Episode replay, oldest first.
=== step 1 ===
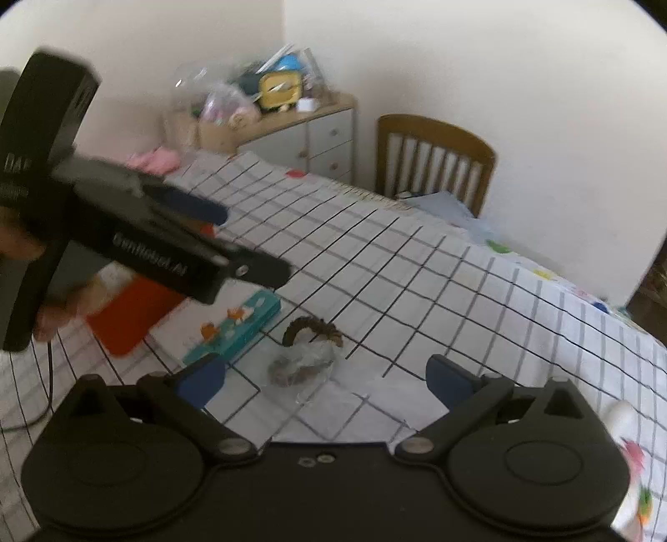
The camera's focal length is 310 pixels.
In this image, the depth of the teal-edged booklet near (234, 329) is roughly 27.6 cm.
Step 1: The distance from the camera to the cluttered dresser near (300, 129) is 85.7 cm.
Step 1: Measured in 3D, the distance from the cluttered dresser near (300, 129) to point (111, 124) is 58.1 cm.
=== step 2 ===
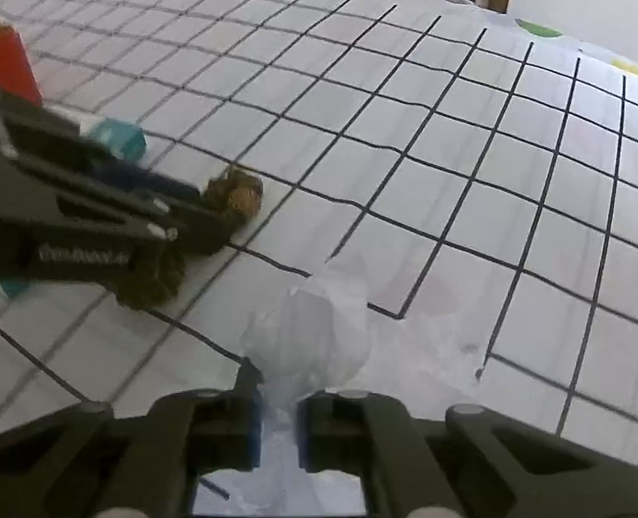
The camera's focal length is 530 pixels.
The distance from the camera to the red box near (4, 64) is 27.2 cm.
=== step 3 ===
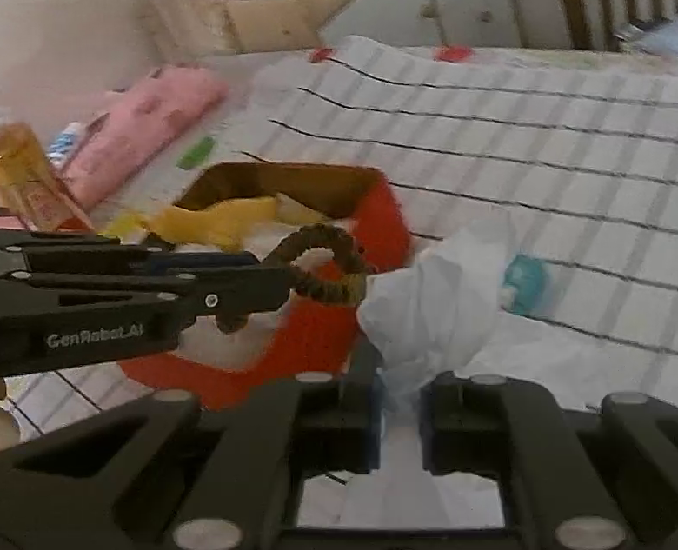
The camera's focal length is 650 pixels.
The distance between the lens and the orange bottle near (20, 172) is 57.9 cm.
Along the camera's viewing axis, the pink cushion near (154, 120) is 76.4 cm out.
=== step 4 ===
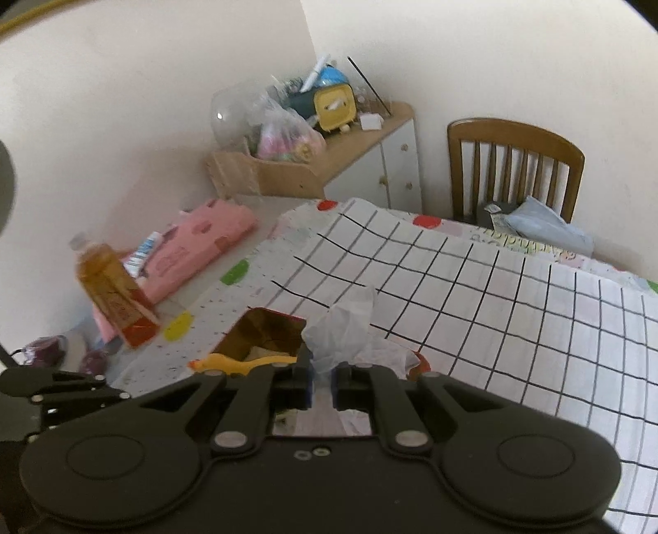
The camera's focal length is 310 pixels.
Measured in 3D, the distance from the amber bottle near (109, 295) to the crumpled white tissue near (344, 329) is 34.7 cm.
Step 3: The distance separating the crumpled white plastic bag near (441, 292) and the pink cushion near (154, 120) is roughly 70.8 cm.
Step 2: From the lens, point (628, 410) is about 17.9 cm away.
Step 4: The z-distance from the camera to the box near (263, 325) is 30.4 cm.
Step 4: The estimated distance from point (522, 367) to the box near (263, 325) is 26.1 cm.
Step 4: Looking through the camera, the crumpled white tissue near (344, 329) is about 12.9 cm away.
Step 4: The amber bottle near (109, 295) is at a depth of 32.7 cm.
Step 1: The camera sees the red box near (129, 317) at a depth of 26.6 cm.
